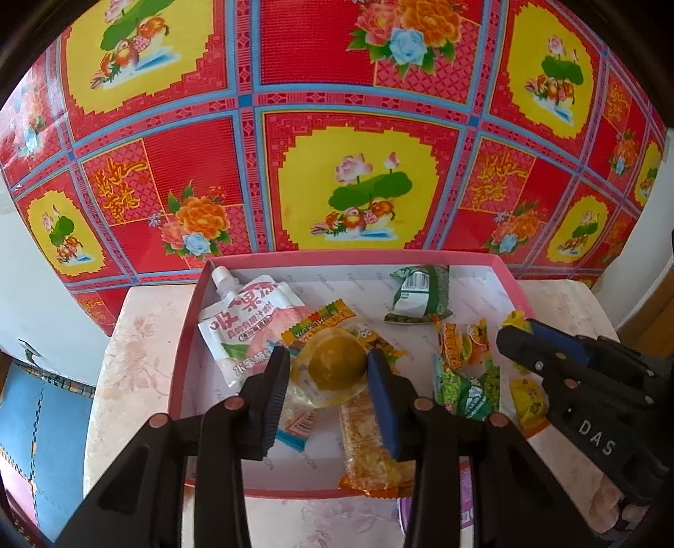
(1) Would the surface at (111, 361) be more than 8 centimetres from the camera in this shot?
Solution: Yes.
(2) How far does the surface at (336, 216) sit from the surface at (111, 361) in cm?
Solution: 22.8
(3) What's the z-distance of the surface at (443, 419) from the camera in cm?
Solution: 6.7
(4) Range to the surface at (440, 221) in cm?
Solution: 19.6
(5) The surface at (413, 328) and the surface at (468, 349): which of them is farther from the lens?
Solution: surface at (413, 328)
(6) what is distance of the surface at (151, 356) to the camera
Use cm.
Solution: 17.1
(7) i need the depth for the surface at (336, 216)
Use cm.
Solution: 18.8
